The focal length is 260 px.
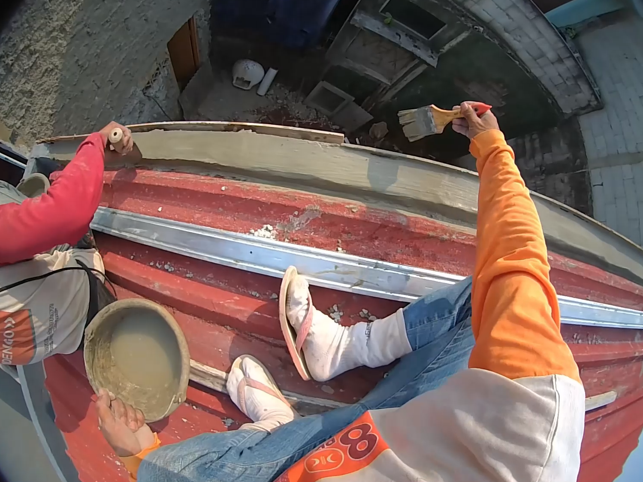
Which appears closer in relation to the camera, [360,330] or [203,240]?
[360,330]

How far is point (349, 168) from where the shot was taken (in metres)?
0.560

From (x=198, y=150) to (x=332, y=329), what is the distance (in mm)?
536

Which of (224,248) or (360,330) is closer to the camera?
(360,330)

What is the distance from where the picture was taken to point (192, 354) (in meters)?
0.582

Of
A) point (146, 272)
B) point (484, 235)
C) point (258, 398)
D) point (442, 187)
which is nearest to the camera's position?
point (484, 235)

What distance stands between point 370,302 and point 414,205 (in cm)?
23.4

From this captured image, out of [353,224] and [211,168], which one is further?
[211,168]

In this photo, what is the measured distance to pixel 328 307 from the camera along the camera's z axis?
559 mm

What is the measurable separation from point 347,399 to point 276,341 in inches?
8.48

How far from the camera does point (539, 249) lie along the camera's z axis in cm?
24.6

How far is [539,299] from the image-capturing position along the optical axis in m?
0.199

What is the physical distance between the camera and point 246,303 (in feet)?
1.841

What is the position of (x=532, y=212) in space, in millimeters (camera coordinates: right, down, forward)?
(290, -44, 277)

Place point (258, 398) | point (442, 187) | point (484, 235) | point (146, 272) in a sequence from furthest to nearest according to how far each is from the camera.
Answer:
point (146, 272) > point (442, 187) > point (258, 398) > point (484, 235)

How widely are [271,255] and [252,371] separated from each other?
0.835 ft

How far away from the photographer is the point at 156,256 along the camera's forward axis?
1.985ft

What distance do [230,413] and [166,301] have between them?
330 millimetres

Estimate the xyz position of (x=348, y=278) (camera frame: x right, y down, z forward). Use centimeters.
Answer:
(5.3, 7.4, 51.9)

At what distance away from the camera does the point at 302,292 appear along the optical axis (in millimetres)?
462

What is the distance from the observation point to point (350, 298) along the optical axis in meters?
0.557

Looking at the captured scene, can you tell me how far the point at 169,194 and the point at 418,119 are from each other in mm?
623

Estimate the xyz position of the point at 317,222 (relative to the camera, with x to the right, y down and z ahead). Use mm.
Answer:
(-8, -40, 562)
